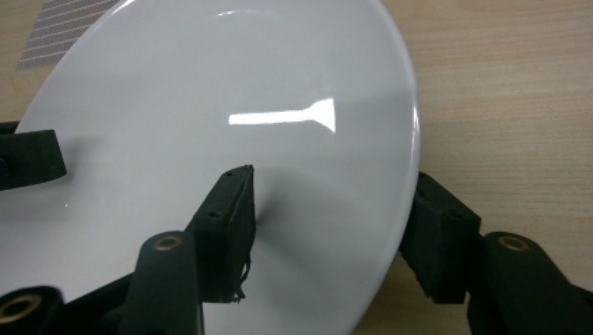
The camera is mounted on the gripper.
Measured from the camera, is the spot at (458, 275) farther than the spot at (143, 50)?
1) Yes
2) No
2
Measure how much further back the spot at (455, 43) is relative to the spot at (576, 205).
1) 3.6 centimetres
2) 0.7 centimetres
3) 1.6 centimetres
1
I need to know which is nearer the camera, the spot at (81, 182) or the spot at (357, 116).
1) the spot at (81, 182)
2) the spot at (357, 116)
2
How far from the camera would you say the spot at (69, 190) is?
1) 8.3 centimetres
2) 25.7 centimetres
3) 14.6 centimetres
3
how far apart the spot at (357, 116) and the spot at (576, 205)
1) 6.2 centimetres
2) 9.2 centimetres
2
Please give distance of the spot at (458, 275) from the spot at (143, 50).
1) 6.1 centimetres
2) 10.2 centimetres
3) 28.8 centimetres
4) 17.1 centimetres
4
